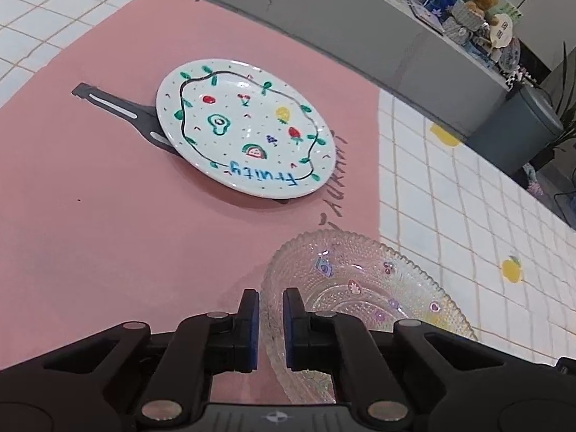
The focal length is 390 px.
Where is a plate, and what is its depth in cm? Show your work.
Location: (229, 116)
Endpoints: (161, 83), (331, 173)
Size in the image = √((331 - 161)² + (173 - 83)²) = 192 px
Actual size ≈ 14.4 cm
Distance from the camera = focal length × actual size / size in the image = 390 × 14.4 / 192 = 29.2 cm
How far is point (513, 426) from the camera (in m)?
0.048
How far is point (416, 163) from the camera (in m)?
0.387
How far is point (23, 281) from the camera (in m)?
0.162
